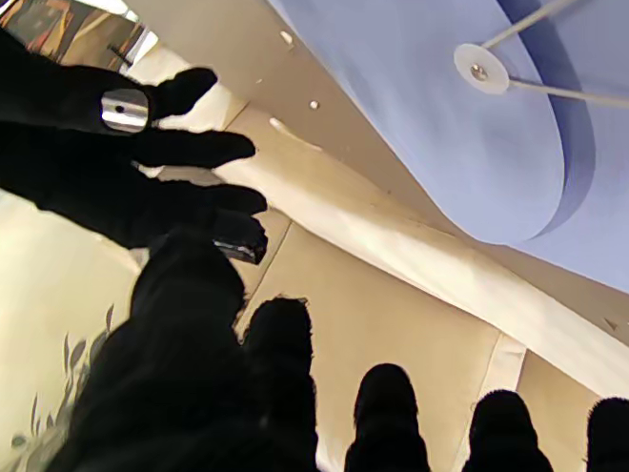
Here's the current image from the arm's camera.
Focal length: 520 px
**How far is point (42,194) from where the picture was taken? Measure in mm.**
The camera is 243 mm from point (42,194).

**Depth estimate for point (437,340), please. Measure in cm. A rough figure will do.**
57 cm, roughly.

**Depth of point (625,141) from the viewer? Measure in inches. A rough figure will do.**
Its depth is about 8 in.

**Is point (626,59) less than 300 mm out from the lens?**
Yes

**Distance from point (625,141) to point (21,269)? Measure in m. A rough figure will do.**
About 1.05 m.

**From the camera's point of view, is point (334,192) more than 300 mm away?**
Yes

